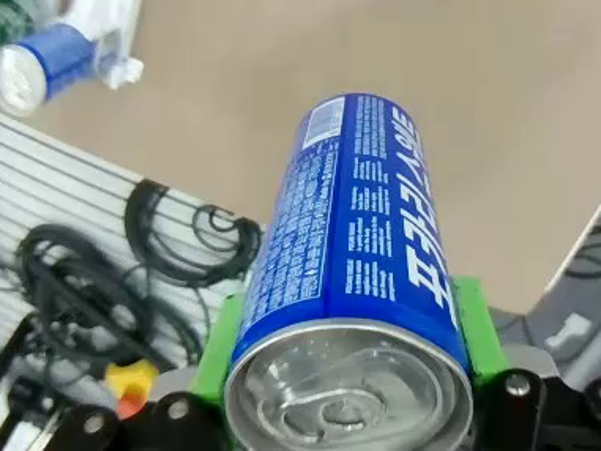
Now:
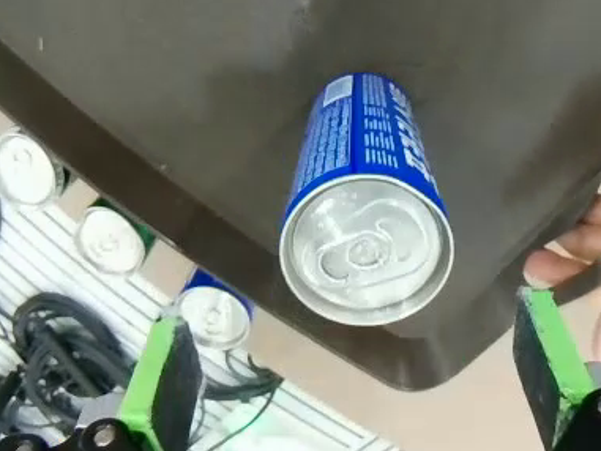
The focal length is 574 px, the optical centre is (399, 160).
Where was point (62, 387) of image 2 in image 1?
[73, 323]
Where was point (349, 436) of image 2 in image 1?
hidden
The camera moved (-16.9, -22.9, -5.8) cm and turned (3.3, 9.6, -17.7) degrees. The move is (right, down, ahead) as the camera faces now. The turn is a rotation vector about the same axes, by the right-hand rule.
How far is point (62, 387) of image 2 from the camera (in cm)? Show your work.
In image 1: (73, 323)
Lens distortion: too large to triangulate
Depth ≈ 69.8 cm
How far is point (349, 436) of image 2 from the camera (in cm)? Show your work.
In image 1: hidden, so can't triangulate
Depth ≈ 77.2 cm
